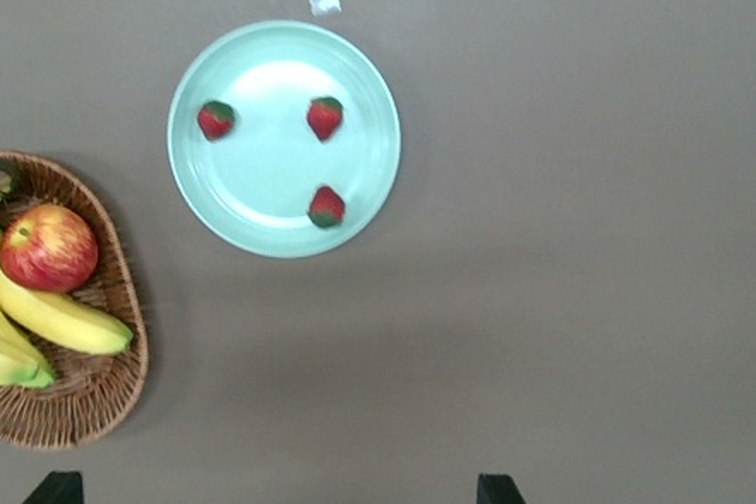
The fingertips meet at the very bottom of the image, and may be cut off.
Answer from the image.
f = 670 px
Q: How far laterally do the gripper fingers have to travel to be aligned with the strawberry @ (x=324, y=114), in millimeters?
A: 10 right
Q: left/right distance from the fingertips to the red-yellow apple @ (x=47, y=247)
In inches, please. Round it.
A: 8 left
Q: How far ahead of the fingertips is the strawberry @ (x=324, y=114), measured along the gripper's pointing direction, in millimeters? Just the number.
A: 401
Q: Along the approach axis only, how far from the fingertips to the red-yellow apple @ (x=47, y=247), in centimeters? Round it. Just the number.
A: 37
